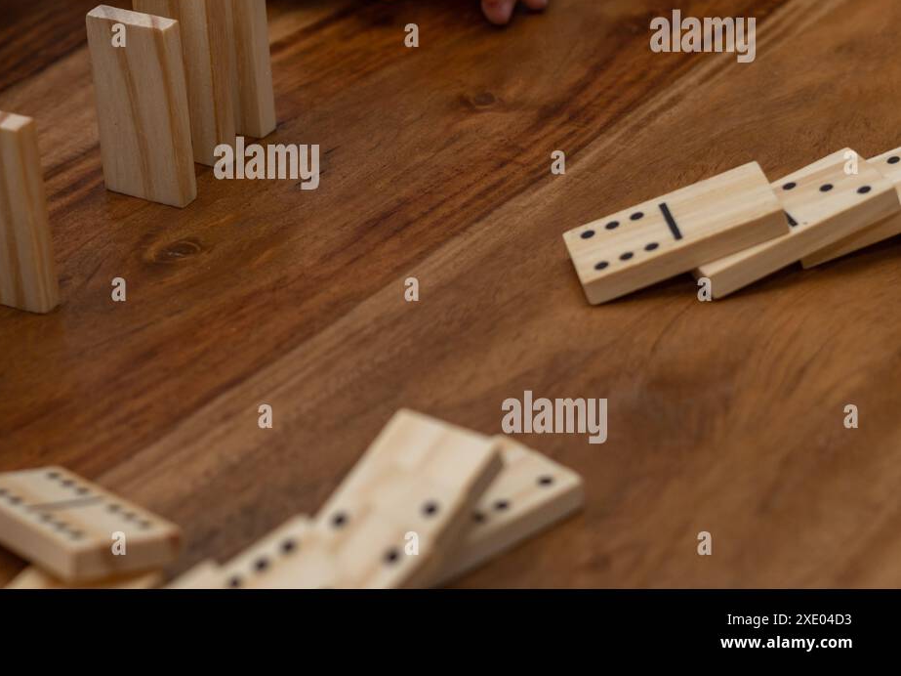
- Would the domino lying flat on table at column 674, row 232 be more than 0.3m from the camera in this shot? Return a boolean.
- True
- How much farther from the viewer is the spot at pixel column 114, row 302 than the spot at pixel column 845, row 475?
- It's 0.099m farther away.
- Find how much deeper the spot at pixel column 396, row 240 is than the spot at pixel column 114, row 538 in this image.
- Approximately 0.143m.
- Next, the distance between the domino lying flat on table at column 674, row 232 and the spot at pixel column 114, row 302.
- Somewhere around 0.187m.
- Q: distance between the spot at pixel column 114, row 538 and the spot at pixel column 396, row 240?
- Looks like 0.186m.
